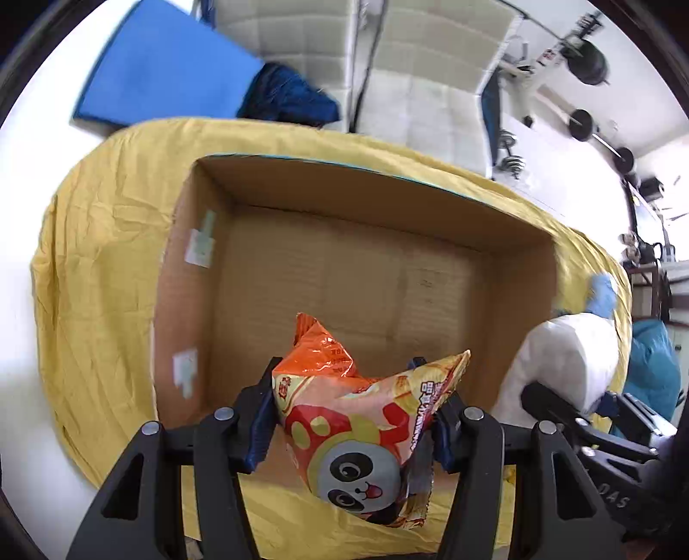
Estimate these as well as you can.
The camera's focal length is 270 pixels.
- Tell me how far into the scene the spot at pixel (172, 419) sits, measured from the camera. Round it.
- Approximately 7 in.
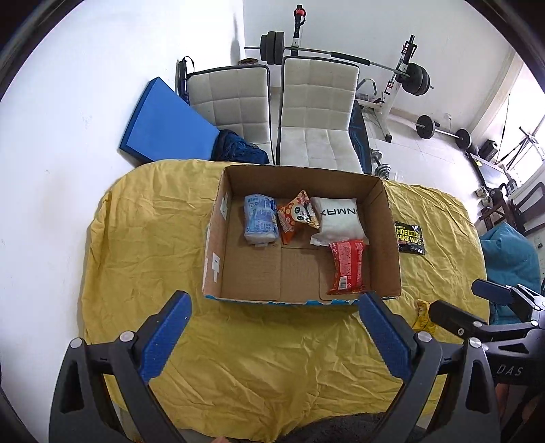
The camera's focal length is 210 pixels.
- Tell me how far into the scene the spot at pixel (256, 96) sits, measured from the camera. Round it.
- Approximately 30 in.
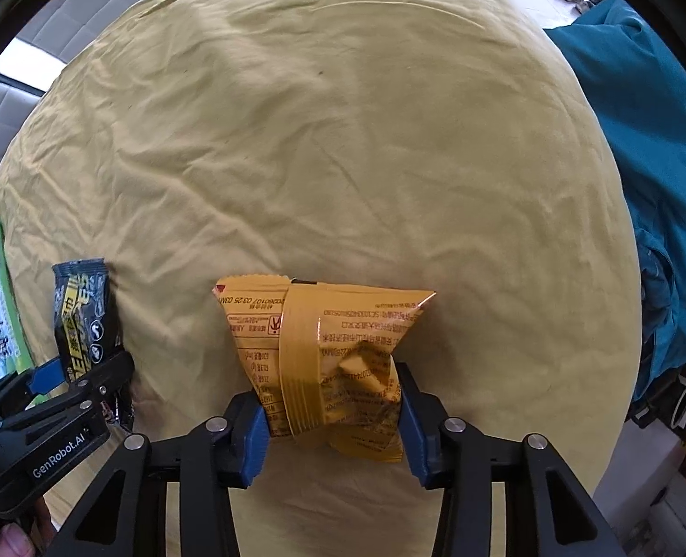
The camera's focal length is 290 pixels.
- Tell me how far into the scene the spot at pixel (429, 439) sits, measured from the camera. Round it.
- Approximately 3 in.
